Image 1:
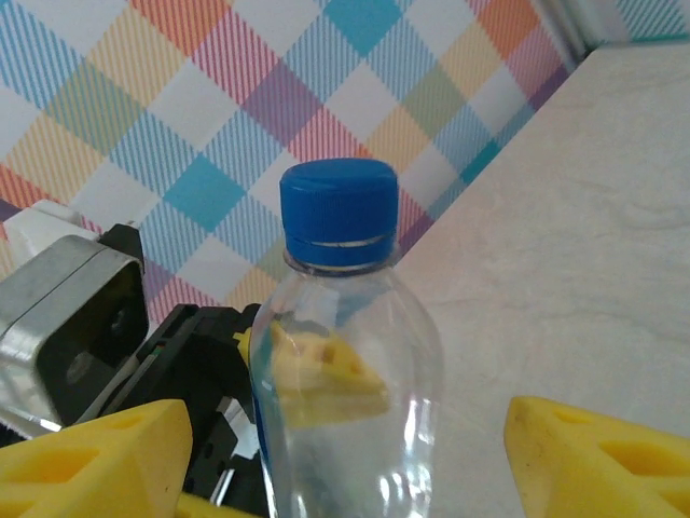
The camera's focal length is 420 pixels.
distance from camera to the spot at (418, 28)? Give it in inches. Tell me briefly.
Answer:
24.9 in.
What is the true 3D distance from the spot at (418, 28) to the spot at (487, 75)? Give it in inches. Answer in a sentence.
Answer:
I get 5.8 in.
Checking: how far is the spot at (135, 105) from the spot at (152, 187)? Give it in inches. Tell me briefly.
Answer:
4.4 in or so.
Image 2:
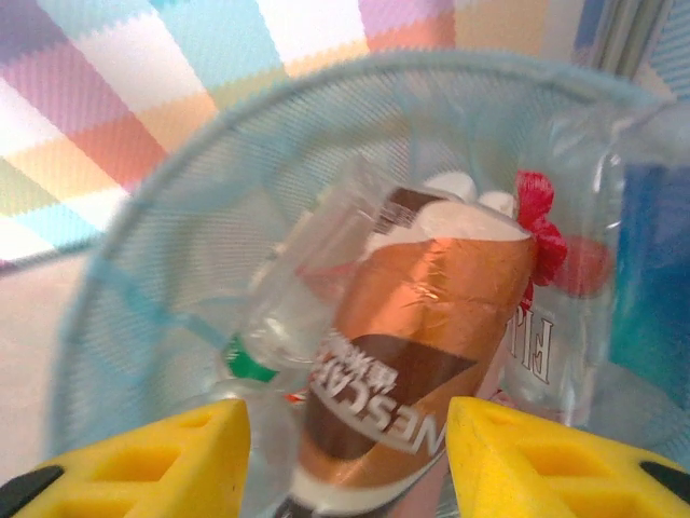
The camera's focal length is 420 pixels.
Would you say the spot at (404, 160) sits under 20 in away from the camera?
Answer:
yep
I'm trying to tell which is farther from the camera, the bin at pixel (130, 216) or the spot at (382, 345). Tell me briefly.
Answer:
Farther: the bin at pixel (130, 216)
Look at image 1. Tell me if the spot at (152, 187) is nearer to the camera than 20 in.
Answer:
nope
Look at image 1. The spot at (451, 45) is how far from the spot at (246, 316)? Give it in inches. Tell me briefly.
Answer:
About 24.8 in, straight-line.
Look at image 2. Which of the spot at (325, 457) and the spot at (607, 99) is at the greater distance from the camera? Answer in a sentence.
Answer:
It would be the spot at (607, 99).
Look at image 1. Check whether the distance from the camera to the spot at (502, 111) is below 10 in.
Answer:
nope
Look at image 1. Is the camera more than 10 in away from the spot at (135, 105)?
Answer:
yep
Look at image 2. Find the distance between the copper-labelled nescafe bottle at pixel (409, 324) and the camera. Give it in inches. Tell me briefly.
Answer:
5.1 in from the camera.
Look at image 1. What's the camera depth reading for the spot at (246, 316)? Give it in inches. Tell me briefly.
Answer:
7.2 in or so.
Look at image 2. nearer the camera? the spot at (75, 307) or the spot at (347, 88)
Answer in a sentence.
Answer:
The spot at (75, 307) sits closer.
